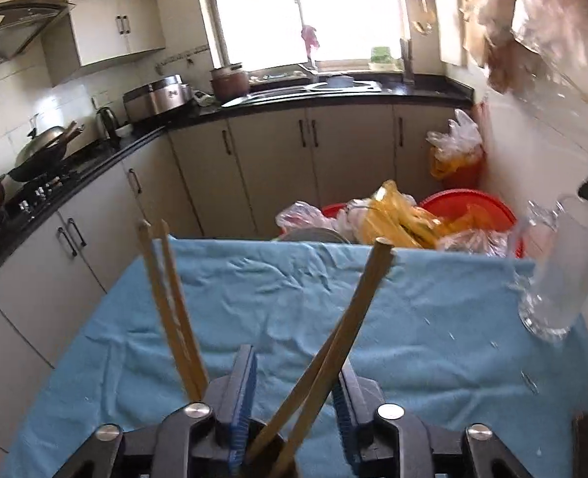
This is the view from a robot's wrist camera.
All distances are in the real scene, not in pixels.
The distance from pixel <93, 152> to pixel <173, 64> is 83.5 cm.
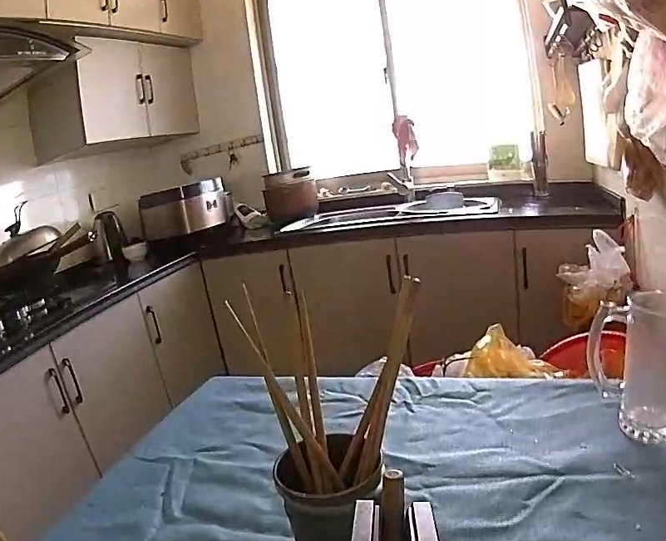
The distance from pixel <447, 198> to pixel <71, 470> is 146.5 cm.
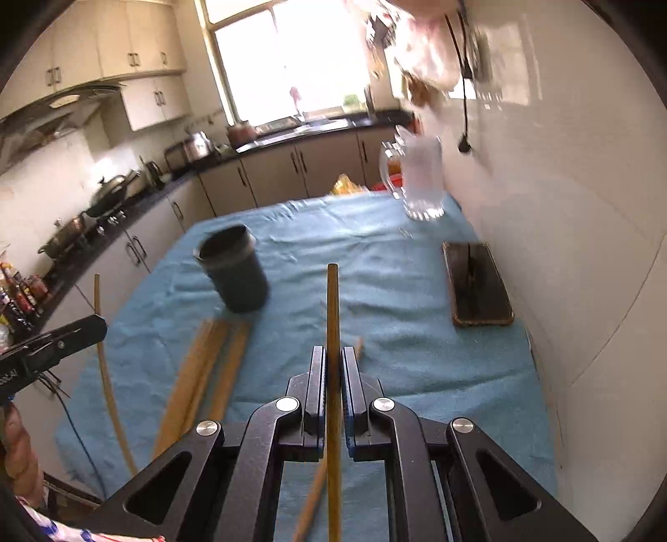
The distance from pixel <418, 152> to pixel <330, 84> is 175.8 cm.
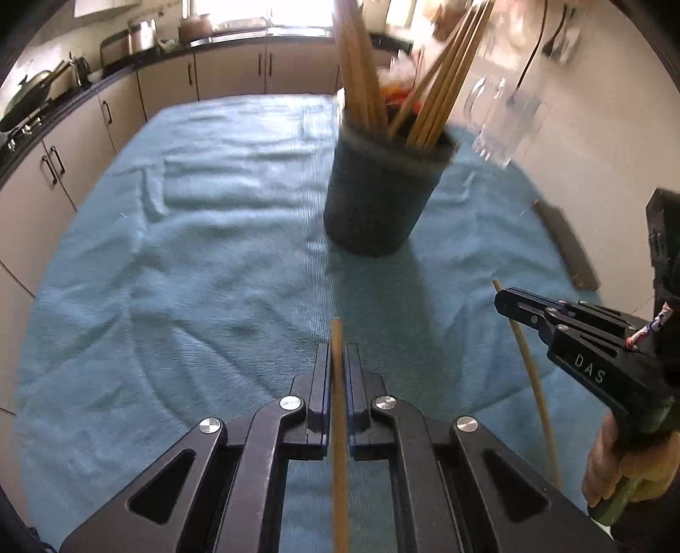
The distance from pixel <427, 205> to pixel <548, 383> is 21.7 cm.
